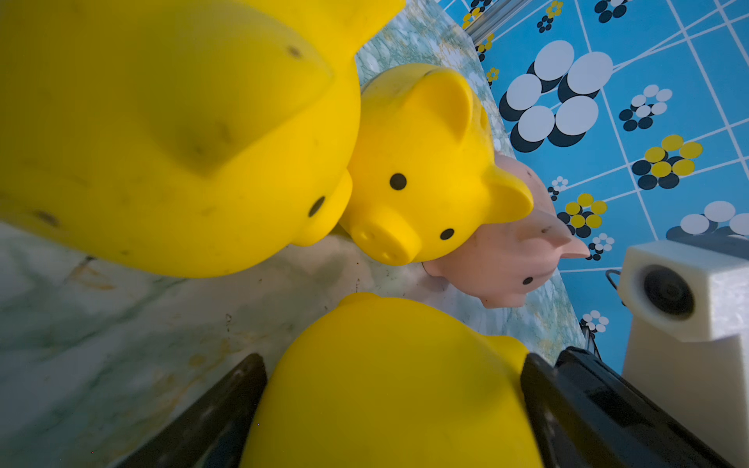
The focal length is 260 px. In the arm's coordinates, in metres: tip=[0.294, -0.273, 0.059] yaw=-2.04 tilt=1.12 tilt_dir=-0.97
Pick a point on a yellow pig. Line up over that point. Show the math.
Yellow pig: pixel (180, 111)
Going straight down, the gripper lands at: (386, 368)
Offset right in the image ≈ -0.078 m
Offset up in the image ≈ 0.041 m
Image right, in the arm's axes = (cos(yaw), sin(yaw)) = (cos(-2.04), sin(-2.04)) = (-0.452, -0.892)
Image up, in the arm's axes = (-sin(yaw), cos(yaw)) = (0.892, -0.452)
Move = offset right * image right + offset up * image up = -0.078 * (-0.452, -0.892) + 0.041 * (0.892, -0.452) = (0.072, 0.051) m
Goal = tip + move = (0.294, -0.273) + (0.072, 0.051) = (0.366, -0.222) m
Distance to move = sqrt(0.072^2 + 0.051^2) = 0.088 m
Lined up already (within 0.02 m)? 0.088 >= 0.02, so no
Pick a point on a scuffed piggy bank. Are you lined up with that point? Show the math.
Scuffed piggy bank: pixel (433, 189)
Going straight down, the gripper lands at: (386, 368)
Offset right in the image ≈ 0.013 m
Offset up in the image ≈ 0.069 m
Image right, in the arm's axes = (cos(yaw), sin(yaw)) = (cos(-2.04), sin(-2.04)) = (-0.452, -0.892)
Image up, in the arm's axes = (-sin(yaw), cos(yaw)) = (0.892, -0.452)
Move = offset right * image right + offset up * image up = 0.013 * (-0.452, -0.892) + 0.069 * (0.892, -0.452) = (0.056, -0.043) m
Goal = tip + move = (0.294, -0.273) + (0.056, -0.043) = (0.350, -0.316) m
Distance to move = sqrt(0.056^2 + (-0.043)^2) = 0.071 m
Lined up (within 0.02 m)? 0.071 >= 0.02, so no
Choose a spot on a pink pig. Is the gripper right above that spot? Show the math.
Pink pig: pixel (505, 260)
Going straight down, the gripper lands at: (386, 368)
Offset right in the image ≈ 0.106 m
Offset up in the image ≈ 0.058 m
Image right, in the arm's axes = (cos(yaw), sin(yaw)) = (cos(-2.04), sin(-2.04)) = (-0.452, -0.892)
Image up, in the arm's axes = (-sin(yaw), cos(yaw)) = (0.892, -0.452)
Move = offset right * image right + offset up * image up = 0.106 * (-0.452, -0.892) + 0.058 * (0.892, -0.452) = (0.004, -0.121) m
Goal = tip + move = (0.294, -0.273) + (0.004, -0.121) = (0.298, -0.394) m
Distance to move = sqrt(0.004^2 + (-0.121)^2) = 0.121 m
Lined up (within 0.02 m)? 0.121 >= 0.02, so no
